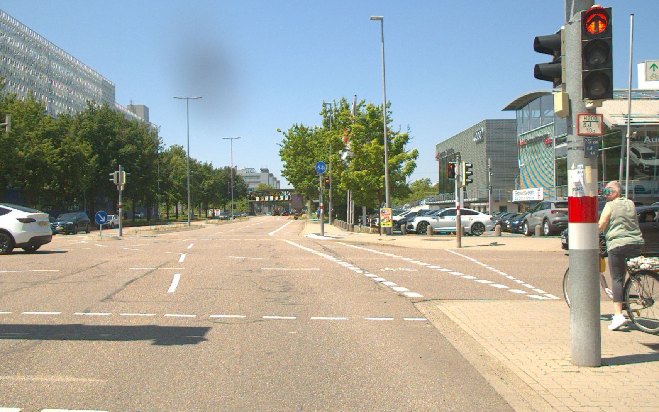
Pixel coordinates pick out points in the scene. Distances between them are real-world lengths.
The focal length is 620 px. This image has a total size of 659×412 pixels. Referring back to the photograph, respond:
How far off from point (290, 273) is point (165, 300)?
4.34 metres

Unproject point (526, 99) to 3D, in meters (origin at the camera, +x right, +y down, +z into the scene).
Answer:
(19.28, -9.90, 61.32)

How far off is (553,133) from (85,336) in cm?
5353

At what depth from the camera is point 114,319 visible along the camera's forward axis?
816 cm

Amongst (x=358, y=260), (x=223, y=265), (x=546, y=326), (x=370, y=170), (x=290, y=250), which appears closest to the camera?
(x=546, y=326)

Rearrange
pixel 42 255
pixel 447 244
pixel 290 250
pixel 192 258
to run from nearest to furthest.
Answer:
pixel 192 258
pixel 42 255
pixel 290 250
pixel 447 244

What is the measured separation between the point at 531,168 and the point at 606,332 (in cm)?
5572

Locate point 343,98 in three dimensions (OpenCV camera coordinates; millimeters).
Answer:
(1521, -10809, 65702)

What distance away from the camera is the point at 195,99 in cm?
5079

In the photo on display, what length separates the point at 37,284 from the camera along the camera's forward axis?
467 inches

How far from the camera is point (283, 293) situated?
1071 centimetres

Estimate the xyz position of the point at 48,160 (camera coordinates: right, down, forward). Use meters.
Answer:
(-26.02, -3.99, 57.29)

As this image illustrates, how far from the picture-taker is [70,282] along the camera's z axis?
12.0 meters

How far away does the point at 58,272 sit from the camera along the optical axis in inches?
553

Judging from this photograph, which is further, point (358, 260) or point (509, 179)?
point (509, 179)

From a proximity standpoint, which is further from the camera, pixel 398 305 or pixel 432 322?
pixel 398 305

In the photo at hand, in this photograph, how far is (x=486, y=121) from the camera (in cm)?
7582

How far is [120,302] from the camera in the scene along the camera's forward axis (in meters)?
9.60

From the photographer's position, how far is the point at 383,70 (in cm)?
3027

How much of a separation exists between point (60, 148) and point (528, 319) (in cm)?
6541

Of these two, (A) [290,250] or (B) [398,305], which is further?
(A) [290,250]

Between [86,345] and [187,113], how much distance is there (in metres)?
45.9

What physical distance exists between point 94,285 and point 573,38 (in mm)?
9141
